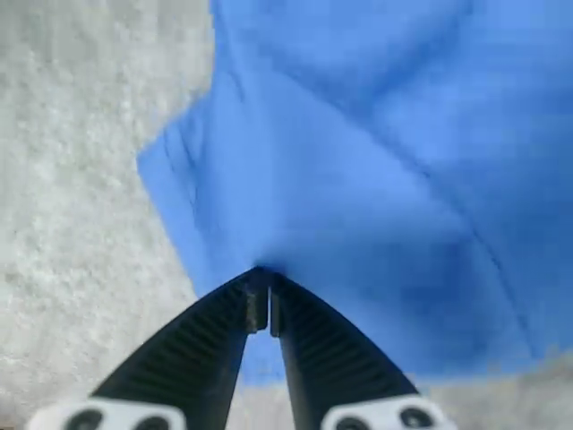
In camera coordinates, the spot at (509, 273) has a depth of 14 centimetres.
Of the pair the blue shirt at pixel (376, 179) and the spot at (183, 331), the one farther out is the blue shirt at pixel (376, 179).
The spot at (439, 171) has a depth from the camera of 12 centimetres.
